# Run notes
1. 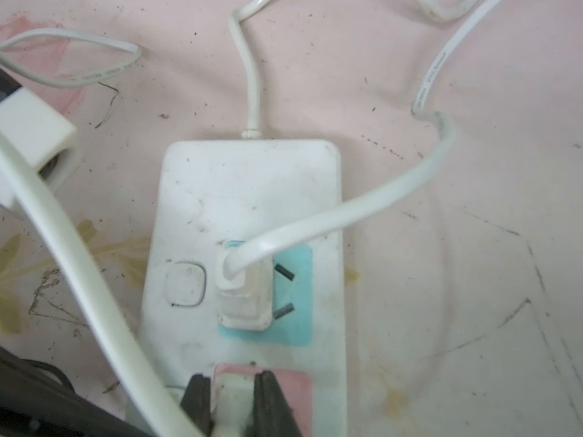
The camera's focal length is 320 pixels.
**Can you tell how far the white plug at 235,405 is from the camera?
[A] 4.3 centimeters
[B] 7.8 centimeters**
[B]

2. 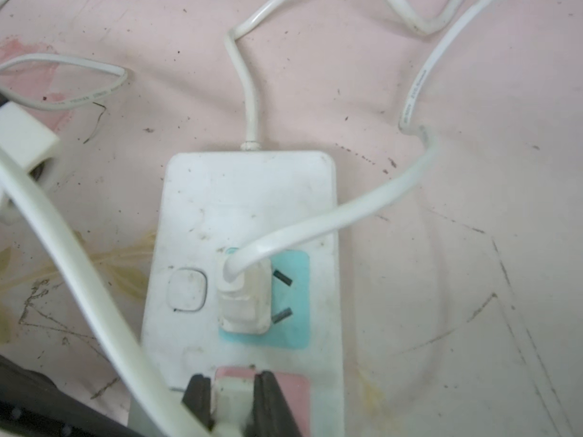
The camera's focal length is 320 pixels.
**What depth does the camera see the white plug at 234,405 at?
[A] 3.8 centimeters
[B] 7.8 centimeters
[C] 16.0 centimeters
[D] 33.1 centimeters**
[B]

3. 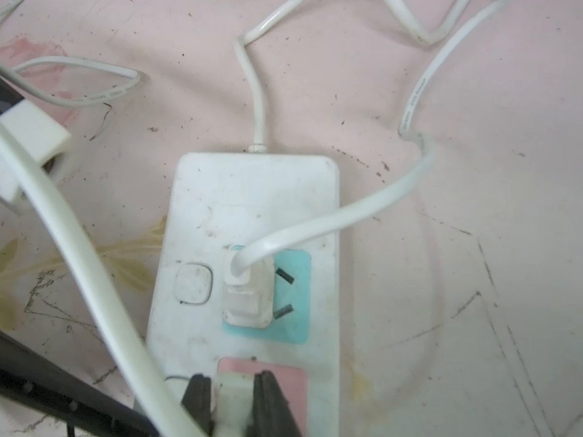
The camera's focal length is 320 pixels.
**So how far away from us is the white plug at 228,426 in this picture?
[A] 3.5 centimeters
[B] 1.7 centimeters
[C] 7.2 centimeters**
[C]

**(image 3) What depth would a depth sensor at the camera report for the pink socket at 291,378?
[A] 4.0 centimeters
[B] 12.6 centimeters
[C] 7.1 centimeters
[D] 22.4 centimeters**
[B]

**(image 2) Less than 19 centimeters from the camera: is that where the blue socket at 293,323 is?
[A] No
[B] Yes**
[B]

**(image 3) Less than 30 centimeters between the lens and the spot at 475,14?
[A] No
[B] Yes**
[B]

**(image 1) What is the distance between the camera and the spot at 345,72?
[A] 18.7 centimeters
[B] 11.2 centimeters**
[A]

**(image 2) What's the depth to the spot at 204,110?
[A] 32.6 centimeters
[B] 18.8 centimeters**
[B]

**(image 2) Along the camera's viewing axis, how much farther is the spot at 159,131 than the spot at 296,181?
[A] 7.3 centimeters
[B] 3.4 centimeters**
[B]

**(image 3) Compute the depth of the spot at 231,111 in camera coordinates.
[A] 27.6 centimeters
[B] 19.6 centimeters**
[B]

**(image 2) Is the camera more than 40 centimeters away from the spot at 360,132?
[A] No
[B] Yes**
[A]

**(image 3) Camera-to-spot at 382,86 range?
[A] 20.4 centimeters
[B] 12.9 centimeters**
[A]

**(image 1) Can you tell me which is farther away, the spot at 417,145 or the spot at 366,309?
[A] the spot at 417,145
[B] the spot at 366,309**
[A]

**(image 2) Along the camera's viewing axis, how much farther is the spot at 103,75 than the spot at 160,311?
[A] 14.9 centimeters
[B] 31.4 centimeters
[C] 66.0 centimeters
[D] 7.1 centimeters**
[D]

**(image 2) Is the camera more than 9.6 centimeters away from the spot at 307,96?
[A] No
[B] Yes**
[B]

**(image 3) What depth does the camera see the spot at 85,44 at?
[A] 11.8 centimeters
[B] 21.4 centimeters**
[B]

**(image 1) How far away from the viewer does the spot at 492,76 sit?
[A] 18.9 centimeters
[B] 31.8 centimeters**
[A]

